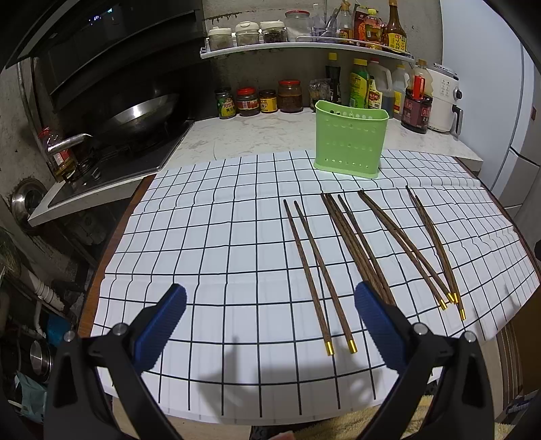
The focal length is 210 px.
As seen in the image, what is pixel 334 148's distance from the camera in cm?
37.5

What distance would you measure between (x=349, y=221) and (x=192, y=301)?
10.17 inches

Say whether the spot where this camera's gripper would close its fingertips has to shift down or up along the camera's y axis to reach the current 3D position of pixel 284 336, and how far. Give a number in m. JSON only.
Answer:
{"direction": "down", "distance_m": 0.084}

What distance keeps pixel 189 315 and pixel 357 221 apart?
280 mm

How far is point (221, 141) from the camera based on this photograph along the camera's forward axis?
1.901 ft

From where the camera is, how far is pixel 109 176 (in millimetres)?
533

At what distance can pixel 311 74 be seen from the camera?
0.65m

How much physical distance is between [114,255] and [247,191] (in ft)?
0.92

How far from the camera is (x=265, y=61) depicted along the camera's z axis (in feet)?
2.02

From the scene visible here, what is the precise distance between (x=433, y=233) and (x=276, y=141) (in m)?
0.44

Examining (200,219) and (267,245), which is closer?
(267,245)

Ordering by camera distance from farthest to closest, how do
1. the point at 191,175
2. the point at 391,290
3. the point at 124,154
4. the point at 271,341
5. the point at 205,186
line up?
the point at 124,154 > the point at 191,175 > the point at 205,186 > the point at 391,290 > the point at 271,341

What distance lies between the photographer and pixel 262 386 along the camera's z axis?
17.0 centimetres

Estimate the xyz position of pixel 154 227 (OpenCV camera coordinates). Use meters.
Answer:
(-0.213, -0.002, 0.342)

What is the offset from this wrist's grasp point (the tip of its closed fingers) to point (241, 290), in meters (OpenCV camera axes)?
(-0.035, 0.043, 0.119)

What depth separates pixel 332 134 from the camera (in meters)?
0.35

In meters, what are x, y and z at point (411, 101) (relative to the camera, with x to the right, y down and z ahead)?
(0.512, -0.457, 0.519)

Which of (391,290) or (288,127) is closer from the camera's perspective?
(391,290)

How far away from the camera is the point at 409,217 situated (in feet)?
1.01

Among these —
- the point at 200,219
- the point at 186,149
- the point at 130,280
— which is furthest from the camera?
the point at 186,149

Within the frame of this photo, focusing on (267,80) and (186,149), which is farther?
(267,80)

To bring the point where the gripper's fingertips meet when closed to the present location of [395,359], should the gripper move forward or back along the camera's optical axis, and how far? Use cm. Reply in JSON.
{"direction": "back", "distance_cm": 7.1}

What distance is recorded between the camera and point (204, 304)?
0.778ft

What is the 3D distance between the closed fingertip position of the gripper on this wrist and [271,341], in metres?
0.12

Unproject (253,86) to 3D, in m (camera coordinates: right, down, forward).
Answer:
(-0.067, -0.567, 0.692)

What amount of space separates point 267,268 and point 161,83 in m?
0.85

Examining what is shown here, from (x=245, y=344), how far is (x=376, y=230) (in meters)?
0.25
